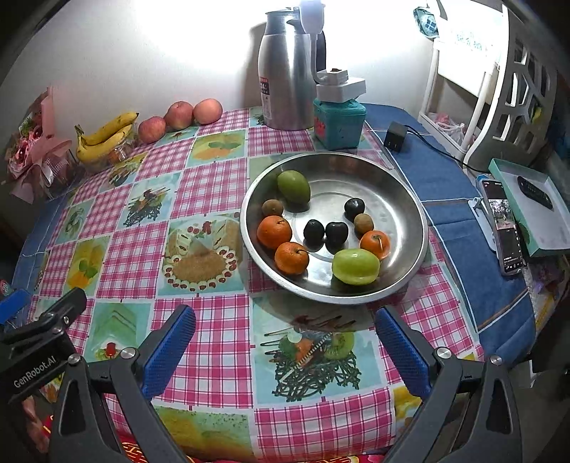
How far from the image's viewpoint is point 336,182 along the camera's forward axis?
320 mm

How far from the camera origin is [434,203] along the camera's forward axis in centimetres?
29.5

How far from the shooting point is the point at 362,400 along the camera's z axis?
15.2 cm

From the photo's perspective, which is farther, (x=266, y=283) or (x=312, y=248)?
(x=312, y=248)

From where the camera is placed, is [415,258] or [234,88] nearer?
[415,258]

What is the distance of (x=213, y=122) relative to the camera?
1.534 ft

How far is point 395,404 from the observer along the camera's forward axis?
0.145 meters

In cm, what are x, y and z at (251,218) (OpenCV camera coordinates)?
(-3.9, -3.2, 26.2)

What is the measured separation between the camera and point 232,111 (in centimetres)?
49.6

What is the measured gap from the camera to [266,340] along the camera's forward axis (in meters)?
0.199

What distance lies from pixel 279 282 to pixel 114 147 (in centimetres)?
53.6

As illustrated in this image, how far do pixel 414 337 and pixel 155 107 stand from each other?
0.695 m

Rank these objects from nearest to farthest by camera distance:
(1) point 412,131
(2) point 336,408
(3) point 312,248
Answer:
(2) point 336,408, (3) point 312,248, (1) point 412,131

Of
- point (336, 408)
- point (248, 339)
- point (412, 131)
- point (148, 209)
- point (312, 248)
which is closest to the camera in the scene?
point (336, 408)

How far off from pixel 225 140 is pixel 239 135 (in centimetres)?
3.1

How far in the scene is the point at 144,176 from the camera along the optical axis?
36.9 centimetres

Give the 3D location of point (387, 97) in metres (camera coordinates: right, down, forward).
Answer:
(0.308, -0.441, 0.491)

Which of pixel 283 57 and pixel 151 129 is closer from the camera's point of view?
pixel 283 57

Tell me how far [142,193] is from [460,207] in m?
0.588

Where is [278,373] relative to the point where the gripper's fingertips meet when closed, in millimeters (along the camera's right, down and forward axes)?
(-7, 82, 47)

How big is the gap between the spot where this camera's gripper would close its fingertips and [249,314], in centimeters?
10.5

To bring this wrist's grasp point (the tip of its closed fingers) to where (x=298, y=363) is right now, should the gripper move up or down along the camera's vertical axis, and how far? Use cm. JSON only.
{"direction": "down", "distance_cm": 7.3}

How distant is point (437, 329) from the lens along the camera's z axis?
0.184 metres

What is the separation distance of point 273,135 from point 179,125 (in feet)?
0.860

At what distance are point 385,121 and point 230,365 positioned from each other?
1.933ft

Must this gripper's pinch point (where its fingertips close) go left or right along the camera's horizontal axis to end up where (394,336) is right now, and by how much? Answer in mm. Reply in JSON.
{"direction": "right", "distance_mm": 49}

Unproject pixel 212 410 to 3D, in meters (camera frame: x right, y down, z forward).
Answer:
(-0.066, 0.154, 0.152)
